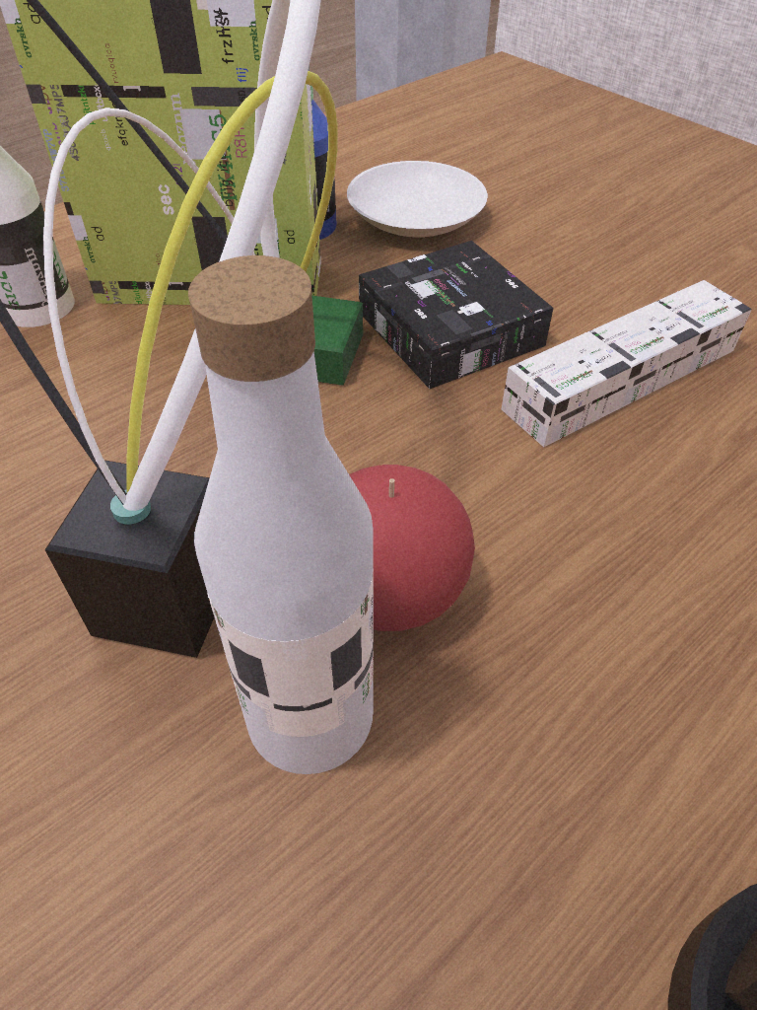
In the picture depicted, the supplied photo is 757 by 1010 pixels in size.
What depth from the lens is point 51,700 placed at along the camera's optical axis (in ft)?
1.189

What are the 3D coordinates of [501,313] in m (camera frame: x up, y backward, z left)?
(0.131, -0.514, -0.084)

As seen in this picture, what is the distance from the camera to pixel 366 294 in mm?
547

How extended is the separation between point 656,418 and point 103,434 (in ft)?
1.179

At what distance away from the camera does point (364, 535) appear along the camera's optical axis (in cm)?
24.7

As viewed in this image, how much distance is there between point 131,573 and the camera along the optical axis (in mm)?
328

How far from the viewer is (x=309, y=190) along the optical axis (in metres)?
0.524

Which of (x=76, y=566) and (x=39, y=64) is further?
(x=39, y=64)

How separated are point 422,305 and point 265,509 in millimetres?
337

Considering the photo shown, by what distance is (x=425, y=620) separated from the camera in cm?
35.9

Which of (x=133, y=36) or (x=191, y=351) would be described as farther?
(x=133, y=36)

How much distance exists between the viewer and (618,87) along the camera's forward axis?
84.5cm

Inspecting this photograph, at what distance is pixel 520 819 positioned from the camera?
0.327 meters

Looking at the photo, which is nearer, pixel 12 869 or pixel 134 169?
pixel 12 869

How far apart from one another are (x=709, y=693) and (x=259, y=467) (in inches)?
10.60

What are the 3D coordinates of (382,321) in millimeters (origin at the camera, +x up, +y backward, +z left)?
(131, -538, -3)

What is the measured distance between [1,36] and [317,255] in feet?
10.142
